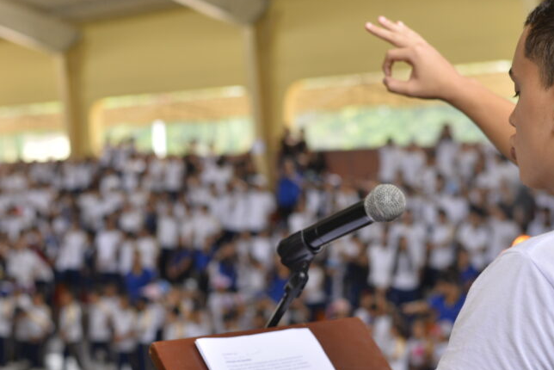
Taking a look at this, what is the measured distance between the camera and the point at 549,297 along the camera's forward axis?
1.06m

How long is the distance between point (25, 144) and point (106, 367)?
13.4 m

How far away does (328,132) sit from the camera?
17.8 metres

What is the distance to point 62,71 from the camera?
842 inches

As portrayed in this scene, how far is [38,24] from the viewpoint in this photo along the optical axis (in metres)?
20.5

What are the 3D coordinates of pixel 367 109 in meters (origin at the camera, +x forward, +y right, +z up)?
(17.02, 1.70, 1.40)

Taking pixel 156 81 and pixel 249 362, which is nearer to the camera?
pixel 249 362

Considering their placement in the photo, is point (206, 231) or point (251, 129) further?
point (251, 129)

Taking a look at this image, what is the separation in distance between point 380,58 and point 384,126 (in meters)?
1.33

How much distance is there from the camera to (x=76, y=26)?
21334mm

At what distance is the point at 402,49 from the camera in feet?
6.35

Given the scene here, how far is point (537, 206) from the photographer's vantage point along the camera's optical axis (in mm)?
11667

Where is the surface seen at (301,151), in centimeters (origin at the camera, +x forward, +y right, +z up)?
(1545, 42, 58)

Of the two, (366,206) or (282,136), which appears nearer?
(366,206)

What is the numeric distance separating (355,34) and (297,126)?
2.55 metres

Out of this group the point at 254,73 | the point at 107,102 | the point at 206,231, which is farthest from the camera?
the point at 107,102

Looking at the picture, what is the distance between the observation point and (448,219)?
12.1 meters

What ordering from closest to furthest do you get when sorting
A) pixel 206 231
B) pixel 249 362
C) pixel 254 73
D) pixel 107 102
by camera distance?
pixel 249 362, pixel 206 231, pixel 254 73, pixel 107 102

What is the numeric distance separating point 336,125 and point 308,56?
56.4 inches

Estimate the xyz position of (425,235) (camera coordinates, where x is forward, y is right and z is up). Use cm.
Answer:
(1212, 198, -67)

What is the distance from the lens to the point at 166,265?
49.9ft

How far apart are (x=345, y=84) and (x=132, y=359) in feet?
25.4

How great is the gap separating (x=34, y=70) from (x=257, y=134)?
7934 millimetres
